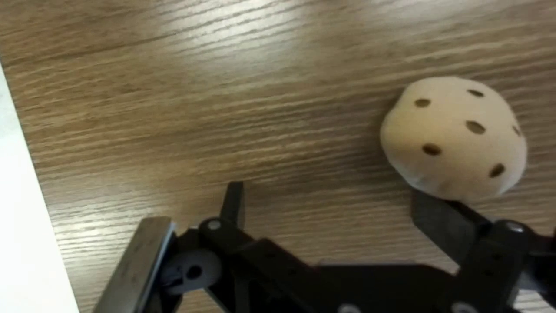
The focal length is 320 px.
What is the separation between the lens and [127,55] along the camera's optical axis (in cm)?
16.0

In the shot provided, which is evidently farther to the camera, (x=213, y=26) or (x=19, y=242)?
(x=19, y=242)

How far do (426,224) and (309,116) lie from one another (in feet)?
0.247

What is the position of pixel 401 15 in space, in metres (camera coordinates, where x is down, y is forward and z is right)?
(-0.062, 0.141, 0.055)

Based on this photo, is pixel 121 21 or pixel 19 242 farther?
pixel 19 242

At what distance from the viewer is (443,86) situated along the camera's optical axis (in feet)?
0.421

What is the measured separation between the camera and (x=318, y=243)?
16.6cm

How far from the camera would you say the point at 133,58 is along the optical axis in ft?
0.525

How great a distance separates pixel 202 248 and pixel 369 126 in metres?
0.093

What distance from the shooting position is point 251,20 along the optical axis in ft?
0.490

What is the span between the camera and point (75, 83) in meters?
0.167

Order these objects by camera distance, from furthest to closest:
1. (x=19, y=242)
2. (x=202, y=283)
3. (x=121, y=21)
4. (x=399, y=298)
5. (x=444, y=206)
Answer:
1. (x=19, y=242)
2. (x=121, y=21)
3. (x=444, y=206)
4. (x=202, y=283)
5. (x=399, y=298)

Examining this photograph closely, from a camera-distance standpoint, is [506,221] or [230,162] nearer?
[506,221]

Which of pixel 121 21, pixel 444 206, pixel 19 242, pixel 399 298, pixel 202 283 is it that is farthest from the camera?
pixel 19 242

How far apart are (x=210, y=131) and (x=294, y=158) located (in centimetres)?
4.5

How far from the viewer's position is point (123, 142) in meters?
0.169

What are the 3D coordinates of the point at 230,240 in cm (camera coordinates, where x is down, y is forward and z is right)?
(2.7, 10.5, -1.6)

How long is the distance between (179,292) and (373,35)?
0.132 metres

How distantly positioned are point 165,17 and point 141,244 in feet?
0.359

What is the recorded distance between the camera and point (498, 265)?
8.5 centimetres

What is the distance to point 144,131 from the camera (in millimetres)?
166

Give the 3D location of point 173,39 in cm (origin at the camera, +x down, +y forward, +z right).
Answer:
(-5.7, 15.6, -5.1)

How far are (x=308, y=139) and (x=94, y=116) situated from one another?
0.372 ft
